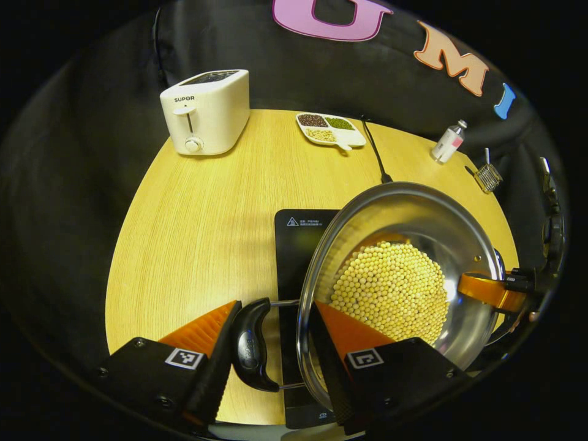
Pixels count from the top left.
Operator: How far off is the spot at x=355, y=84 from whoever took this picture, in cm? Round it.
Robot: Around 40 centimetres.
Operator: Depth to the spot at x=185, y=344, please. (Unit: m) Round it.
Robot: Looks like 0.07 metres.
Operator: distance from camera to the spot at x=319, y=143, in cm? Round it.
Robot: I'd say 39 centimetres.
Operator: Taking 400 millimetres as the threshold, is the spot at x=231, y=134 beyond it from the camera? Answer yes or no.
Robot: no
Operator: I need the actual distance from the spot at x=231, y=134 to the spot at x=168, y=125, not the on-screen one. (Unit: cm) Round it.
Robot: Somewhere around 12 centimetres.
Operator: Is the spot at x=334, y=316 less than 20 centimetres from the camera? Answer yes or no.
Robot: yes
